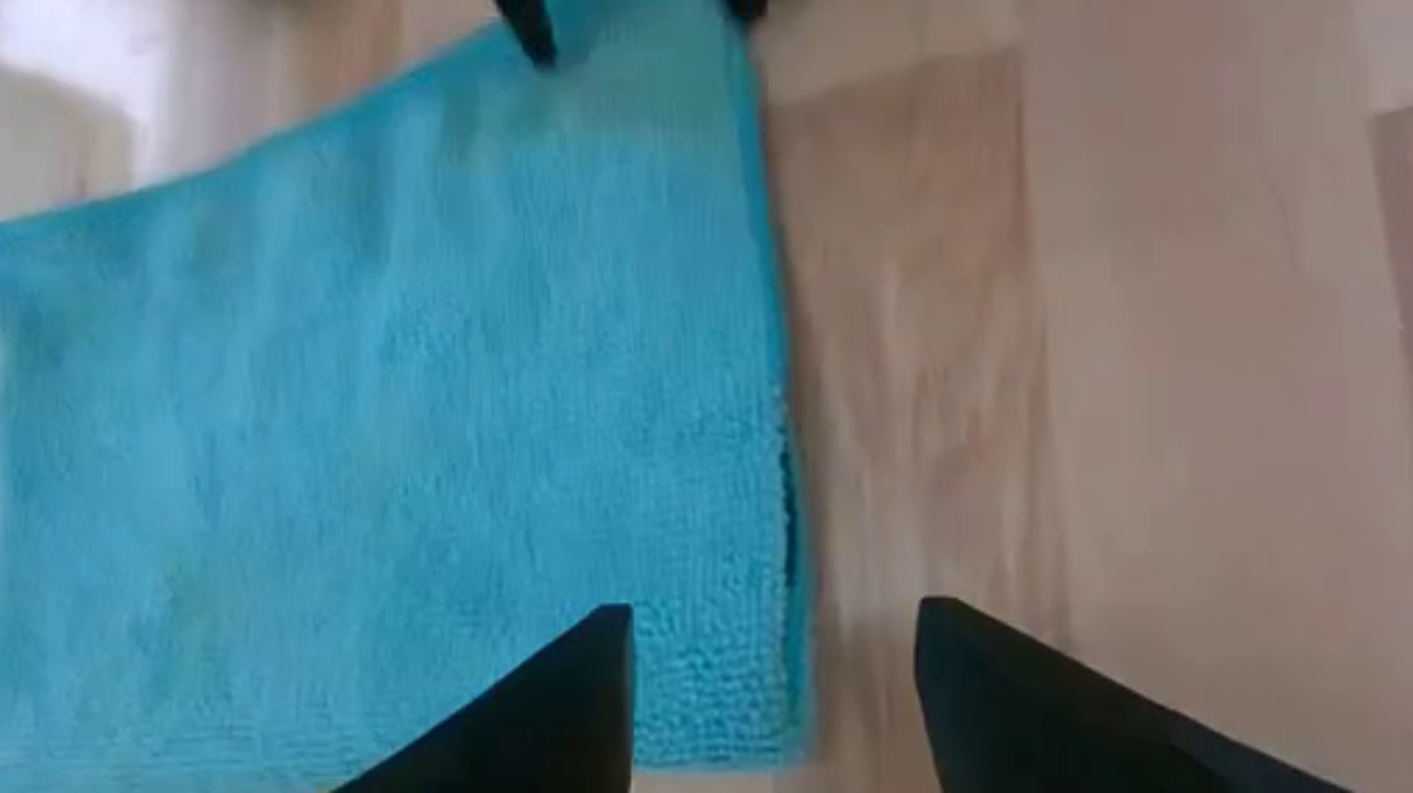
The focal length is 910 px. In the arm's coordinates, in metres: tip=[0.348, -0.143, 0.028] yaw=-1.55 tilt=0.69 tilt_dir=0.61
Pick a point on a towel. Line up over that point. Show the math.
Towel: pixel (395, 423)
Spot straight below the gripper: (846, 648)
Gap right in the picture: about -0.090 m
Gap up in the picture: about 0.046 m
Picture right, in the arm's axes = (cos(yaw), sin(yaw)) = (cos(-1.55), sin(-1.55)) = (0.021, -1.000)
Picture up, in the arm's axes = (-sin(yaw), cos(yaw)) = (1.000, 0.021)
Move = gap right * picture right + gap up * picture up = -0.090 * (0.021, -1.000) + 0.046 * (1.000, 0.021) = (0.044, 0.091) m
New position = tip + move = (0.348, -0.143) + (0.044, 0.091) = (0.392, -0.052) m
Distance to move = sqrt(0.044^2 + 0.091^2) = 0.101 m
Lined up before moving (within 0.02 m)? 0.101 >= 0.02, so no
